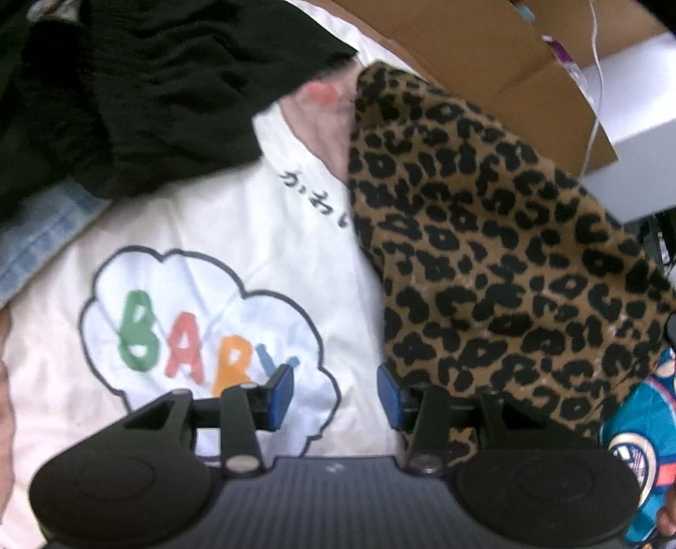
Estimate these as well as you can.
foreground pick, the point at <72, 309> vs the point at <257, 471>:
the point at <257, 471>
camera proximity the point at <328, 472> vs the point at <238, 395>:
the point at <328, 472>
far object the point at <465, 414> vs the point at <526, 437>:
the point at <465, 414>
